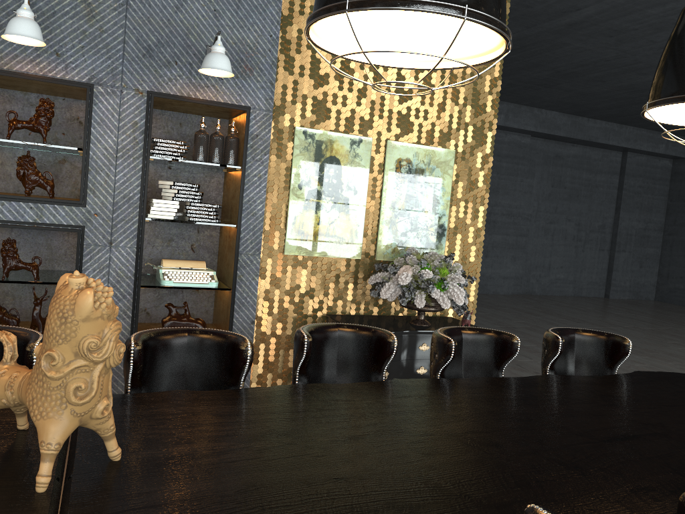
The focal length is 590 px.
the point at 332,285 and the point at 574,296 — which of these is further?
the point at 574,296

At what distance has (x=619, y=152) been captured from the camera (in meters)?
15.3

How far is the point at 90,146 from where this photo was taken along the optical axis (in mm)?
4136

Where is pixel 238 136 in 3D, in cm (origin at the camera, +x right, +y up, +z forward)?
(-82, 90, 467)

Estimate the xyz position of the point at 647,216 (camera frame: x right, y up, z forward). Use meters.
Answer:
(8.06, 0.91, 15.70)

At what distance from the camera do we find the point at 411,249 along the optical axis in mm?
5223

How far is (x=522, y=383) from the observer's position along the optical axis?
2793 mm

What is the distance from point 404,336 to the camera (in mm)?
4784

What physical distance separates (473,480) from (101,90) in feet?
12.0

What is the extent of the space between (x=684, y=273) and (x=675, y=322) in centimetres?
385

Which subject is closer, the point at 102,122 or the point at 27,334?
the point at 27,334

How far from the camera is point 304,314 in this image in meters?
5.16

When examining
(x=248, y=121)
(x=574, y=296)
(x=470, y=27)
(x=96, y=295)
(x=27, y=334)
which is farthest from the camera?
(x=574, y=296)

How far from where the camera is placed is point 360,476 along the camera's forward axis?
1647 mm

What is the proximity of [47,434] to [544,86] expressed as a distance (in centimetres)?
1137

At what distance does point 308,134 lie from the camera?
4975 mm

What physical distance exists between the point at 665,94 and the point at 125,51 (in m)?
3.43

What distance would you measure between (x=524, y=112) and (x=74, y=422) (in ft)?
43.2

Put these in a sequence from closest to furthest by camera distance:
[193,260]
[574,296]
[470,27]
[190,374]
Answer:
[470,27] → [190,374] → [193,260] → [574,296]

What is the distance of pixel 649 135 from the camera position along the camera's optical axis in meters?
14.7

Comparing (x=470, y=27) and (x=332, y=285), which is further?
(x=332, y=285)

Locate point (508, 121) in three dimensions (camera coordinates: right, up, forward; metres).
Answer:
(3.67, 2.86, 13.08)

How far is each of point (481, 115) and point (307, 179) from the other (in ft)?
6.14
